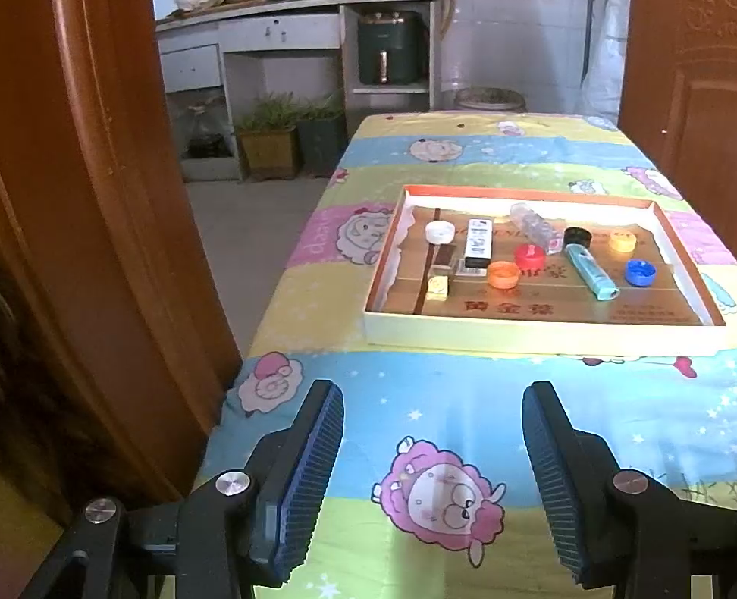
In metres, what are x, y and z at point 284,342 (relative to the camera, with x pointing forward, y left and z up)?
(0.391, 0.071, -0.036)

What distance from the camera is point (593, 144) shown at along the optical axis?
696 mm

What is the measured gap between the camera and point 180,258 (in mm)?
292

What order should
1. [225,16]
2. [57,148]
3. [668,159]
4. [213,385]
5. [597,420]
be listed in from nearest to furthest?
1. [57,148]
2. [597,420]
3. [213,385]
4. [668,159]
5. [225,16]

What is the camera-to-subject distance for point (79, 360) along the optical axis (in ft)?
0.715

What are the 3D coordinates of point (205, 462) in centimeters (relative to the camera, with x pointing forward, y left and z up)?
(30.1, 11.6, -11.3)

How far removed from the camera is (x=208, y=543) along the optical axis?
67 millimetres

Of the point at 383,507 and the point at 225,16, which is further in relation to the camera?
the point at 225,16

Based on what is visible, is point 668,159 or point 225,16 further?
point 225,16

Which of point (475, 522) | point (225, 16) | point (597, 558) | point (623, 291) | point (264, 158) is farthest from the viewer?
point (264, 158)

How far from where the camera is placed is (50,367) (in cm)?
20.8

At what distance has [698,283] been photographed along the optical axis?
0.351m

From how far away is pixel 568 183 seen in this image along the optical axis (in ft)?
1.907

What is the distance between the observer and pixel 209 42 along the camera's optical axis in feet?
5.172

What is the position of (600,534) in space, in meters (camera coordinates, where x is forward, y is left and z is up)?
(0.065, -0.037, -0.041)

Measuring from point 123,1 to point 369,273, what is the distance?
32.8cm

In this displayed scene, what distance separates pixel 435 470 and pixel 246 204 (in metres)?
1.702

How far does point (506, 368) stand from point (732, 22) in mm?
702

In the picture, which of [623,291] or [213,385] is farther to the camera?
[623,291]

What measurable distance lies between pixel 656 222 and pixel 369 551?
1.490 feet

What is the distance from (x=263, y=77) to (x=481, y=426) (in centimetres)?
200.8

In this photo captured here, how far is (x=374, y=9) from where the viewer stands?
1552 millimetres

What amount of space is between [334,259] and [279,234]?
118.7 centimetres
